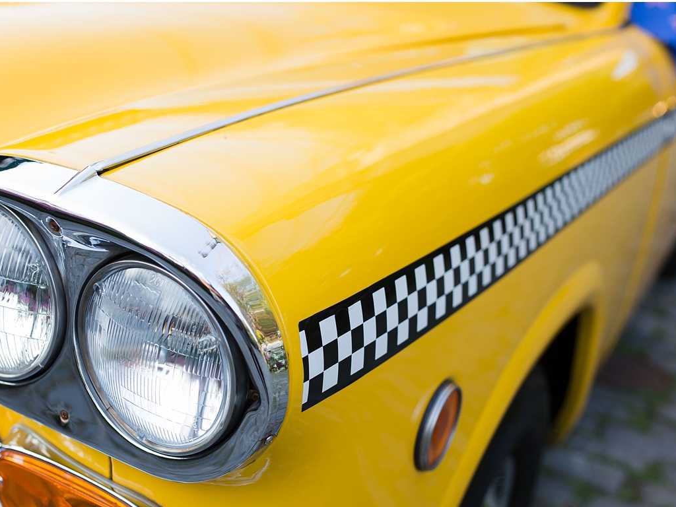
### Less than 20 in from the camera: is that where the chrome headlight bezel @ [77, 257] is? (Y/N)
N.

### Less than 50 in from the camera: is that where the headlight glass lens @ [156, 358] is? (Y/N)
Y.

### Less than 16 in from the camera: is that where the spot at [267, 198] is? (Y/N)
N.

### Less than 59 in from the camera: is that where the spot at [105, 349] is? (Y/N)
Y.

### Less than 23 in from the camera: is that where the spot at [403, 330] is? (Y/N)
N.

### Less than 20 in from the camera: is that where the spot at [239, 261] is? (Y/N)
N.

